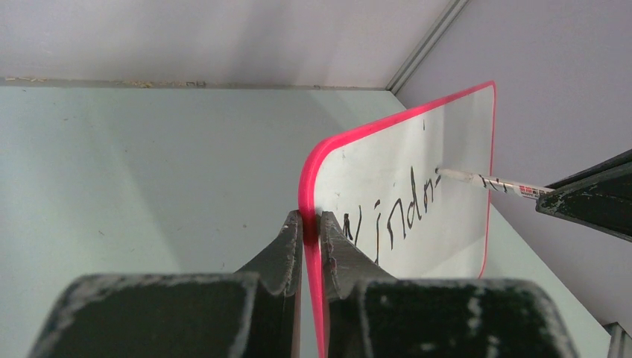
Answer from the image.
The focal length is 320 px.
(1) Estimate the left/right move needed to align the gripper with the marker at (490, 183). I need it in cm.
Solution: About 14.0 centimetres right.
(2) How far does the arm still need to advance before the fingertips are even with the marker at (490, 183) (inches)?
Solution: Still 3.2 inches.
